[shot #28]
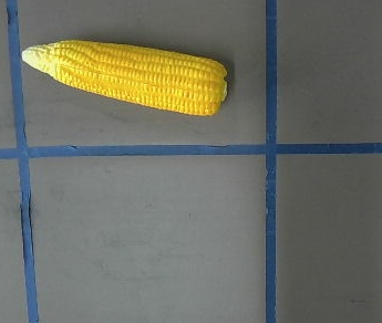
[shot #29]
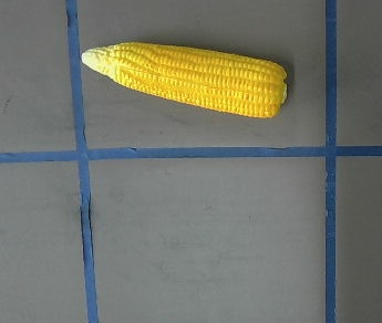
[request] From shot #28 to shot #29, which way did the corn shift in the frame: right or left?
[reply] right
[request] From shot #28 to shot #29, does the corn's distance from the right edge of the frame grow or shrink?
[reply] shrink
